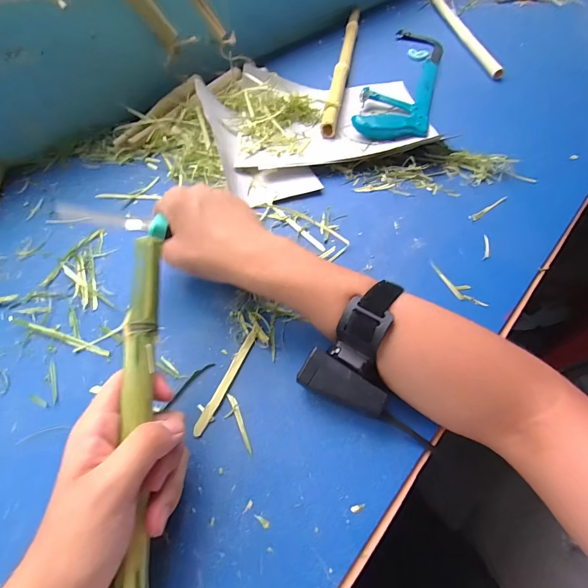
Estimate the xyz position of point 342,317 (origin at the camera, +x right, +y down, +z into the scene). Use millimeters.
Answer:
(38, 18, 276)

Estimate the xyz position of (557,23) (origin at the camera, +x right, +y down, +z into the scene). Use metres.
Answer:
(0.562, -0.579, 0.759)

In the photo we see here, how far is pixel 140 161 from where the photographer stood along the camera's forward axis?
1.620 feet

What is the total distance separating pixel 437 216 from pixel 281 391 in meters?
0.283

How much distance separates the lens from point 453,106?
662 millimetres

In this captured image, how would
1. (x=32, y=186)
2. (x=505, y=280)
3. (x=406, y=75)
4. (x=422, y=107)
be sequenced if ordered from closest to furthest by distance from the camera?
1. (x=505, y=280)
2. (x=32, y=186)
3. (x=422, y=107)
4. (x=406, y=75)

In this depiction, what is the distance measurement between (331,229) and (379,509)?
0.280 meters

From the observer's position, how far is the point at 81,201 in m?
0.447

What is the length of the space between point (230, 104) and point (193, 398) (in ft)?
1.465

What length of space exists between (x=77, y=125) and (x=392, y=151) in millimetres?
447

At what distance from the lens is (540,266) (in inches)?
15.15

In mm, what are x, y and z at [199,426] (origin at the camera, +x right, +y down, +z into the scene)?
(-76, 107, 287)

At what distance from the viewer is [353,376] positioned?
0.276 meters

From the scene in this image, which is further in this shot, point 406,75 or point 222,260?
point 406,75

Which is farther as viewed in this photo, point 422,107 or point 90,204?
point 422,107

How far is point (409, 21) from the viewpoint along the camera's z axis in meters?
0.770

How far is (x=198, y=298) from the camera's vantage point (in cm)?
36.2

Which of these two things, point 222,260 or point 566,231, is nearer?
point 222,260

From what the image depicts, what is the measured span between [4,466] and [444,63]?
85.8cm

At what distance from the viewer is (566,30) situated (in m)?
0.734

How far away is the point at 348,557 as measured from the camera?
0.786 feet

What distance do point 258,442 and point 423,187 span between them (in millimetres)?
371

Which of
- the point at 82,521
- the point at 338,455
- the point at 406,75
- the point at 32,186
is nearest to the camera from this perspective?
the point at 82,521
